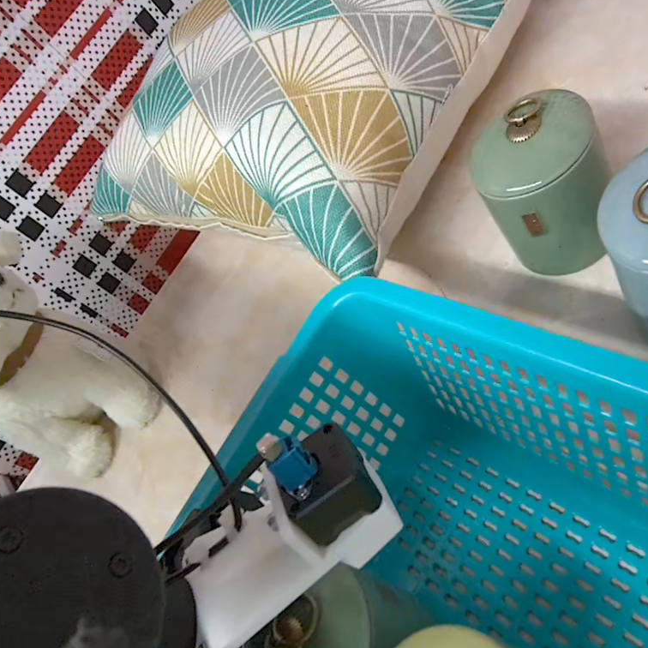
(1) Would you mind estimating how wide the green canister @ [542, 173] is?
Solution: 3 in
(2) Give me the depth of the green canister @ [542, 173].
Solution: 13 in
